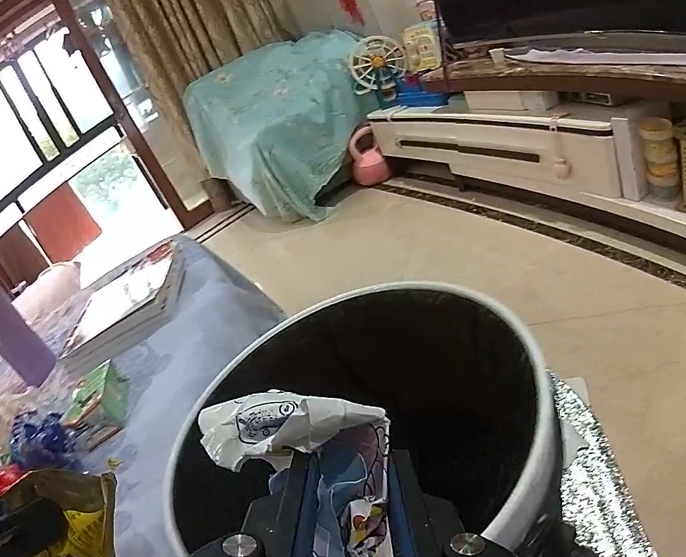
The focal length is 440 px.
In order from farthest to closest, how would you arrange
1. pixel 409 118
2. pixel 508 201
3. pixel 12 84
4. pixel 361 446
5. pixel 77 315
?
pixel 12 84
pixel 409 118
pixel 508 201
pixel 77 315
pixel 361 446

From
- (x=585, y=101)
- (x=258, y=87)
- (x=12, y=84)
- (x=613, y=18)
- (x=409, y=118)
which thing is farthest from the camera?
(x=12, y=84)

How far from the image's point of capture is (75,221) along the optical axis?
3251 millimetres

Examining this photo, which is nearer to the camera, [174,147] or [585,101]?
[585,101]

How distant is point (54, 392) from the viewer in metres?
0.435

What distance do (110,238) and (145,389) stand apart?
3534 millimetres

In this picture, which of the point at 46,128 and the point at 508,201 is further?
the point at 46,128

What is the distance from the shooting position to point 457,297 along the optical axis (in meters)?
0.225

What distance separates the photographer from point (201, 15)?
84.14 inches

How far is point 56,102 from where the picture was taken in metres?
2.967

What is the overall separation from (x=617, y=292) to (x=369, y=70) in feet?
4.246

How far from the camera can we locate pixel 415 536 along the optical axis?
0.076 metres

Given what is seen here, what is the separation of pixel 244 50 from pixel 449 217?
1.756 metres

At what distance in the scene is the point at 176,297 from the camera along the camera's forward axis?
1.533 feet

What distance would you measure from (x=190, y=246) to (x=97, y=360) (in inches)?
10.13

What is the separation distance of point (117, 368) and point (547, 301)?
0.849 metres

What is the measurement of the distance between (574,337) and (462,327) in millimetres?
685

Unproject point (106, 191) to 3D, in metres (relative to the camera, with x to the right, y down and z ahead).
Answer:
(-1.992, -0.806, 3.332)

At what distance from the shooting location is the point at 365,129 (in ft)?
5.854

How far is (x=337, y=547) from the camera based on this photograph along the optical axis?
103 mm

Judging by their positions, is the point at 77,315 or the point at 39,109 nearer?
the point at 77,315

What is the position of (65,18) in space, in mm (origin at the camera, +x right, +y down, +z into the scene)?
(-1624, -1637, 1915)

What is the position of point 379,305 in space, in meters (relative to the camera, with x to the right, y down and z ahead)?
(0.021, 0.016, 0.259)
